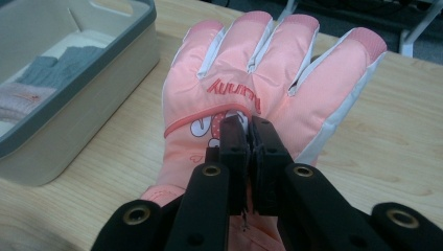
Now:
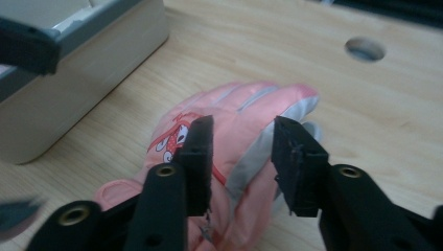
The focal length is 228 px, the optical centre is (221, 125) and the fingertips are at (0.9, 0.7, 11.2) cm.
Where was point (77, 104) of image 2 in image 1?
[88, 127]
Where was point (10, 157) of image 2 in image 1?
[29, 181]
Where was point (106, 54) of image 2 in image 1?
[111, 82]
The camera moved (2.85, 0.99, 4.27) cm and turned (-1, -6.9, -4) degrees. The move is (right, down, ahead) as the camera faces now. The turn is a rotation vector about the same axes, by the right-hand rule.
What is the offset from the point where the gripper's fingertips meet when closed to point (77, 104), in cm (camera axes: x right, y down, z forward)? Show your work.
In image 1: (88, 127)
Lens distortion: small
With the camera's turn undone = (88, 127) rotated by (1, 6.9, 4) degrees = (123, 115)
Shift in x = 123 - 77 = 46 px
Pixels from centre = 123 - 221 = -98 px
Depth = (focal length * move right - pixels from centre * move ahead) / shift = (228 * 2.85 - (-98) * 4.27) / 46 = (649.8 - (-418.46)) / 46 = 1068.26 / 46 = 23.2 cm
Right of the camera = (x - centre x) * depth / focal length = (77 - 221) * 23.2 / 228 = -14.7 cm
Down from the camera = (y - centre y) * depth / focal length = (104 - 125) * 23.2 / 228 = -2.1 cm
Offset = (right, down, depth) - fingertips = (-14.7, -2.1, 23.2) - (0.9, 0.7, 11.2) = (-15.6, -2.8, 12.0) cm
Would the fingertips close on that exact spot? no
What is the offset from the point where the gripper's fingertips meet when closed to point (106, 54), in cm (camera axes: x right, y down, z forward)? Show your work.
In image 1: (111, 82)
Lens distortion: small
With the camera's turn undone = (111, 82) rotated by (1, 6.9, 4) degrees = (146, 74)
Shift in x = 146 - 106 = 40 px
Pixels from centre = 146 - 221 = -75 px
Depth = (focal length * move right - pixels from centre * move ahead) / shift = (228 * 2.85 - (-75) * 4.27) / 40 = (649.8 - (-320.25)) / 40 = 970.05 / 40 = 24.3 cm
Right of the camera = (x - centre x) * depth / focal length = (106 - 221) * 24.3 / 228 = -12.3 cm
Down from the camera = (y - centre y) * depth / focal length = (54 - 125) * 24.3 / 228 = -7.6 cm
Offset = (right, down, depth) - fingertips = (-12.3, -7.6, 24.3) - (0.9, 0.7, 11.2) = (-13.2, -8.3, 13.1) cm
Would the fingertips close on that exact spot? no
